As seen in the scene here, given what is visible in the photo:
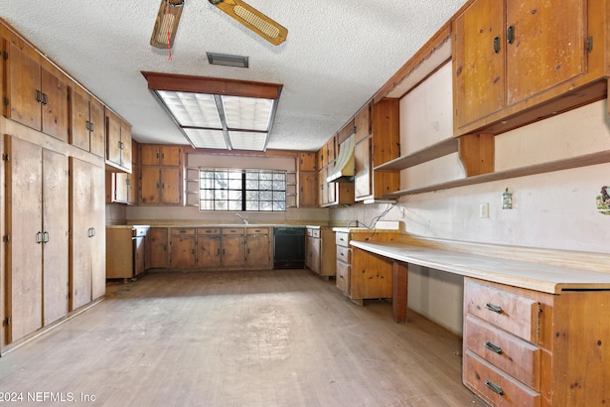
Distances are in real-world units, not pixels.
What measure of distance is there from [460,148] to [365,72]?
4.52ft

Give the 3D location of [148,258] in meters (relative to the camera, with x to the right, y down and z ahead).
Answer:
(-2.81, 0.99, 5.61)

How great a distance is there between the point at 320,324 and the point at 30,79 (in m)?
3.29

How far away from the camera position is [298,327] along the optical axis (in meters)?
2.91

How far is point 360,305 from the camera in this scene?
3570 mm

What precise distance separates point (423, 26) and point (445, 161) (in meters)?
1.12

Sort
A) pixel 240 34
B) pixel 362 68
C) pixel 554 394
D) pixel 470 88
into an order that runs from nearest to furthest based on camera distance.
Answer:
pixel 554 394 < pixel 470 88 < pixel 240 34 < pixel 362 68

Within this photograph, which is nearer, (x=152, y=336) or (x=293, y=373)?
(x=293, y=373)

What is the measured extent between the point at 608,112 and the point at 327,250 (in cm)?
403

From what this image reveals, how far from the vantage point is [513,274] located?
1.43 meters

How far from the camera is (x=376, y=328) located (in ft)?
9.43

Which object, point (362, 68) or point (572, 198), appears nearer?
point (572, 198)

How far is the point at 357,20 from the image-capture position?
2250mm

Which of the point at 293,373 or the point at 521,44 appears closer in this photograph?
the point at 521,44

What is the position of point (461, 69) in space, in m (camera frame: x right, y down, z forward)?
(1.06, -0.90, 2.11)

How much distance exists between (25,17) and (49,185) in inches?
52.7

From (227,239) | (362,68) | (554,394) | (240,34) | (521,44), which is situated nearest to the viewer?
(554,394)

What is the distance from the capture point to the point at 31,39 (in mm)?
2522

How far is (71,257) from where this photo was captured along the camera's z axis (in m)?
3.15

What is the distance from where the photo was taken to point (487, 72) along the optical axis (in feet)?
6.16

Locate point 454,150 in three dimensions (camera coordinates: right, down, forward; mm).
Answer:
(1241, -441, 2594)

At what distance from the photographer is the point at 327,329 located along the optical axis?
9.35 ft

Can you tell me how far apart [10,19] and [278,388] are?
125 inches
